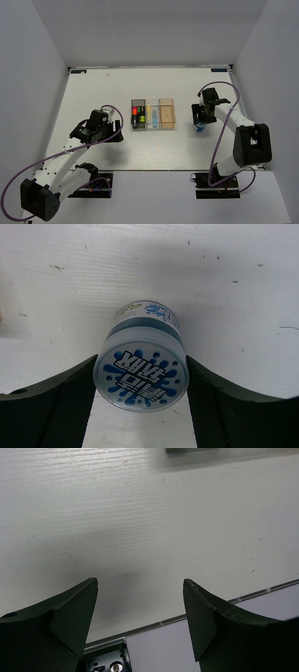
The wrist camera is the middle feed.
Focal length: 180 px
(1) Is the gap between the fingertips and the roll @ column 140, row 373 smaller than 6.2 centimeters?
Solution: yes
